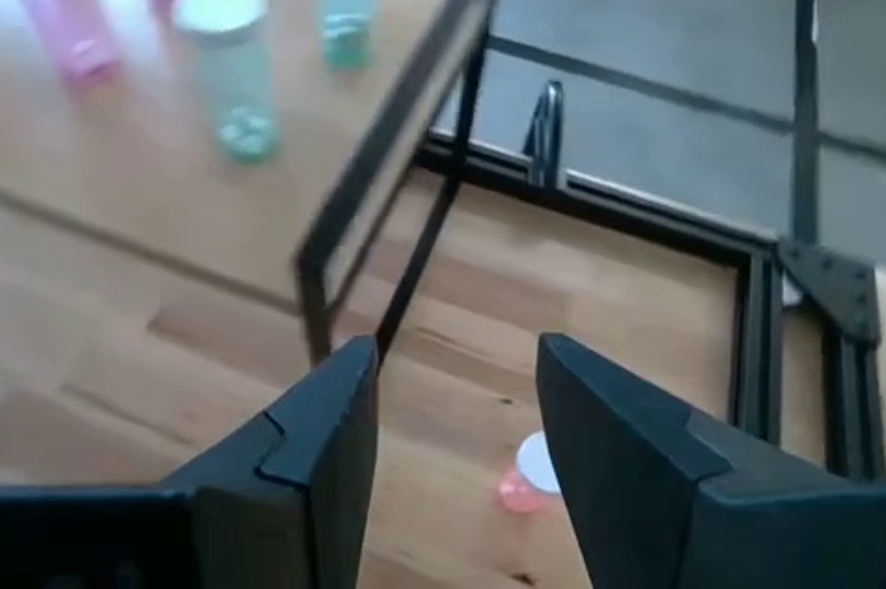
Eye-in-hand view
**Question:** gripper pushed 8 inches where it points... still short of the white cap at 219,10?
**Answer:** Nope.

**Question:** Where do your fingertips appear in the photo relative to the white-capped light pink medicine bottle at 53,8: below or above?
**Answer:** Below.

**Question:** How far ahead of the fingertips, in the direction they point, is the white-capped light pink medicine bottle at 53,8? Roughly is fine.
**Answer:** 6 inches.

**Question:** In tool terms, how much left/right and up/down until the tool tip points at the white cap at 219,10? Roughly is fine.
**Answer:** Left: 3 inches, up: 2 inches.

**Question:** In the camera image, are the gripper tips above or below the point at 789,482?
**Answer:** Above.

